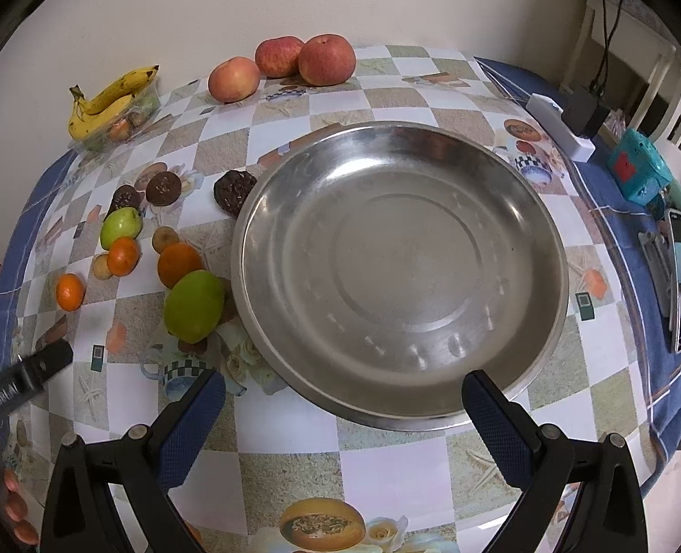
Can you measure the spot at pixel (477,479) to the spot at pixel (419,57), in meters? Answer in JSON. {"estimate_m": 0.534}
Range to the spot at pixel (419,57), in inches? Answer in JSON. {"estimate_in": 13.4}
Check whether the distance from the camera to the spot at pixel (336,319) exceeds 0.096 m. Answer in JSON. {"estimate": true}
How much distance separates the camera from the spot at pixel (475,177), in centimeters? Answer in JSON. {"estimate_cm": 21.3}
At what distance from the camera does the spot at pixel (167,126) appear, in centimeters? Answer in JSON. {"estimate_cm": 31.2}
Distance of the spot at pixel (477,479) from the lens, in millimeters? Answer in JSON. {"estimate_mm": 128}
